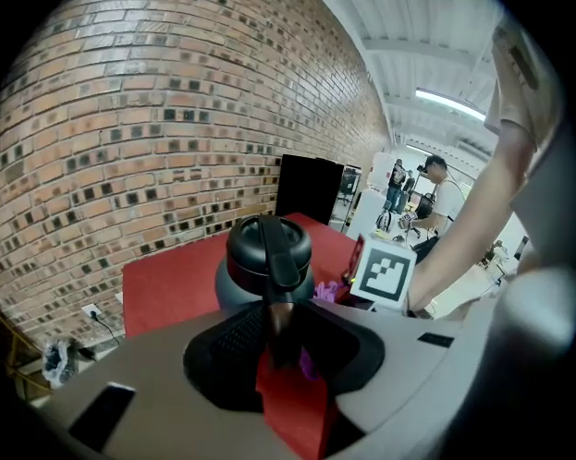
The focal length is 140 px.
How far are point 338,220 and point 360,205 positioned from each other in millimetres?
943

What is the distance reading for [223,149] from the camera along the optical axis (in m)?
0.555

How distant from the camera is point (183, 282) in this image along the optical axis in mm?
286

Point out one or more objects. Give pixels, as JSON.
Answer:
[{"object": "handle", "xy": [275, 265]}]

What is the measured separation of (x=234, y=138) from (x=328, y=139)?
3.114 feet

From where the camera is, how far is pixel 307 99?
74.0 centimetres

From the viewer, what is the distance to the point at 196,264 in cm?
34.5

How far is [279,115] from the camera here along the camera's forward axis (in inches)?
26.50

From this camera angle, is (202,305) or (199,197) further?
(199,197)

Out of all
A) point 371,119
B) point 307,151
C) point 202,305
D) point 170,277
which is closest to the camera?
point 202,305

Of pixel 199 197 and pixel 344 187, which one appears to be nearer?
pixel 199 197

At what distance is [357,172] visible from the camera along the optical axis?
801mm

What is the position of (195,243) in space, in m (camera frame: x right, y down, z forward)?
(-0.313, 0.047, 0.419)

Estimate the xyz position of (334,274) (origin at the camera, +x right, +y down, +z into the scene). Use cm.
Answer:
(14.4, 14.0, 41.4)

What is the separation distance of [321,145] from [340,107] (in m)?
0.502

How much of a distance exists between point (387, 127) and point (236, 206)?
463.8cm

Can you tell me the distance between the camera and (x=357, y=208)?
1.646 meters

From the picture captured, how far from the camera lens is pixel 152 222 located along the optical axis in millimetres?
450
